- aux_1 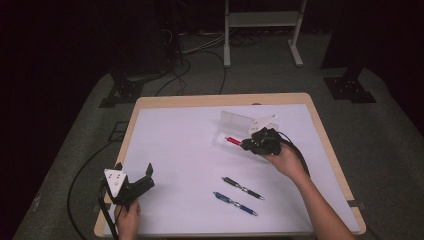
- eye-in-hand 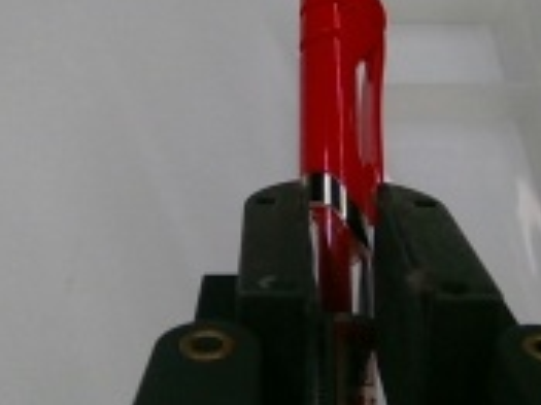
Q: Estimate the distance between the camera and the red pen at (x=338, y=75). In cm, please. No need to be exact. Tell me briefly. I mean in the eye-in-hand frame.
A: Somewhere near 10 centimeters.
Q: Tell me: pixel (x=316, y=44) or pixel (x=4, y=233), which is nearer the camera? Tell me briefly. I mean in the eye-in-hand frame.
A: Going with pixel (x=316, y=44).
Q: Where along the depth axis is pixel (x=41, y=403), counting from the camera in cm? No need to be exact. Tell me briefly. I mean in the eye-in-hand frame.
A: Somewhere near 17 centimeters.
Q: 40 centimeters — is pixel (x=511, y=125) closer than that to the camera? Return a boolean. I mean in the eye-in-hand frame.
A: true
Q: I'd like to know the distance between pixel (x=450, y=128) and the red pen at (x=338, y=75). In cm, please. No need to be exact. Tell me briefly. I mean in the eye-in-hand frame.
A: About 13 centimeters.
